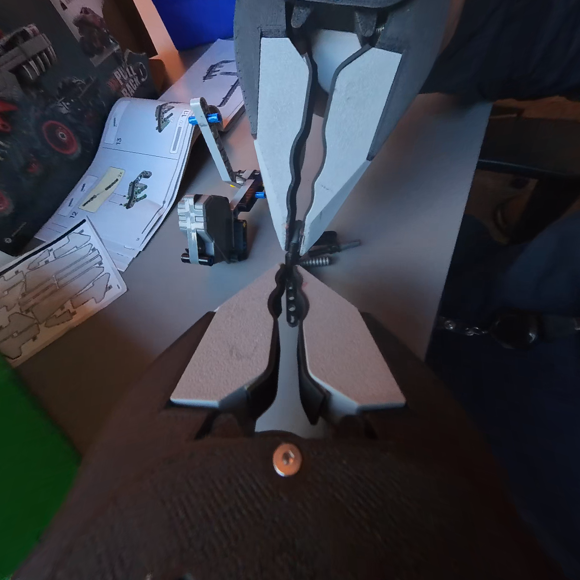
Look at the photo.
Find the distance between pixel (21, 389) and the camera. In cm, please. Around 17 cm
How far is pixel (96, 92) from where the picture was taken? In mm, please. Around 260 mm
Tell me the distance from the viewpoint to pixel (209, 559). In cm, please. Around 4 cm
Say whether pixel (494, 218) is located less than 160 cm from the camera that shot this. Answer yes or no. Yes
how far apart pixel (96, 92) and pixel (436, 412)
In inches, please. Around 16 in
